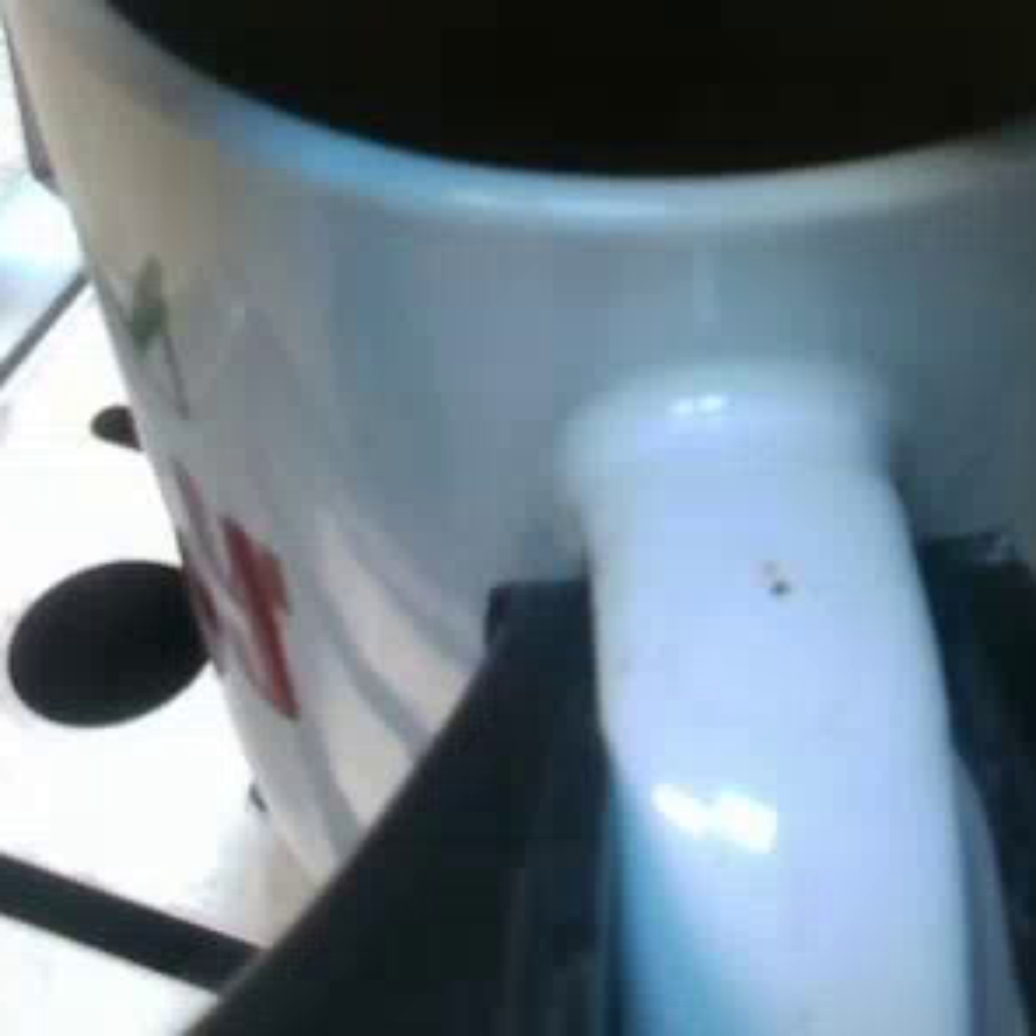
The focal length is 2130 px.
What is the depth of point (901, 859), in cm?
8.9
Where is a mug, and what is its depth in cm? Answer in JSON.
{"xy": [841, 194], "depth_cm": 10.5}
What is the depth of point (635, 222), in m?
0.104
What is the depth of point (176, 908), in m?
0.181
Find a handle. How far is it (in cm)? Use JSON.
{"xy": [771, 687], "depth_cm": 9.5}
